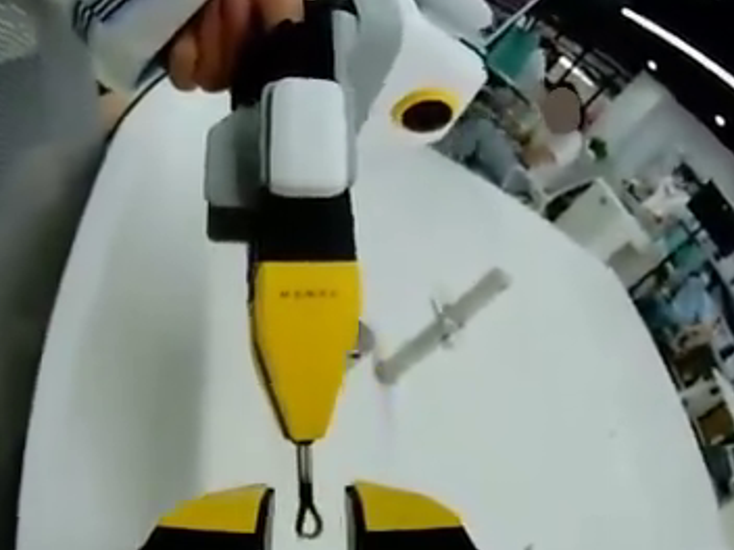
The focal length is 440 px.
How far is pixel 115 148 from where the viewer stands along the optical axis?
0.271m

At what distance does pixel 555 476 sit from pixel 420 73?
0.347 m

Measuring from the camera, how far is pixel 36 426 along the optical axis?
0.138 meters

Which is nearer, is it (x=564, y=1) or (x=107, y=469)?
(x=107, y=469)

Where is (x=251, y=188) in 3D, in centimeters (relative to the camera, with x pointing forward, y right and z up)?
(12.1, -3.2, 2.5)

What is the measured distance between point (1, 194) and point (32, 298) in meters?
0.058

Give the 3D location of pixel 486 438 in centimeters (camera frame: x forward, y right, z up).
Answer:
(31.5, 9.5, -12.3)

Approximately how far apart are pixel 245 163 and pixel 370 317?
0.698 feet

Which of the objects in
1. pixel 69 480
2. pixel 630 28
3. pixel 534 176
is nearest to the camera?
pixel 69 480

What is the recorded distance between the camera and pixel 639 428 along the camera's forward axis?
1.796 feet

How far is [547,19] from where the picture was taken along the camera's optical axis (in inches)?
64.88

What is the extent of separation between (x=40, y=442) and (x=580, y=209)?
374.7 centimetres

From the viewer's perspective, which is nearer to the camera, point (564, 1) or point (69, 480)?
point (69, 480)

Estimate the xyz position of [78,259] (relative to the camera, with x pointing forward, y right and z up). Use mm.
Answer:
(202, -154, 10)

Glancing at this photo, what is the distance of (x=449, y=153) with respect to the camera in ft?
7.114

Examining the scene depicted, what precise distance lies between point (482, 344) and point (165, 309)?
0.283 metres

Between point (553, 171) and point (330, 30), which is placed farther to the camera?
point (553, 171)

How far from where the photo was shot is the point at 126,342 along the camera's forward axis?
0.192 meters

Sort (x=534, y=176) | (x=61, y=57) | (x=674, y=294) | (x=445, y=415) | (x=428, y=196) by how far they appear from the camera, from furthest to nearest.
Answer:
1. (x=674, y=294)
2. (x=534, y=176)
3. (x=428, y=196)
4. (x=445, y=415)
5. (x=61, y=57)

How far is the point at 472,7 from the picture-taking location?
15.8 cm

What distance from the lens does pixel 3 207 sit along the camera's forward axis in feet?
0.516

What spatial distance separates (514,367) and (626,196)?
16.004 ft

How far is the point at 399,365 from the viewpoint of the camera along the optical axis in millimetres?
277
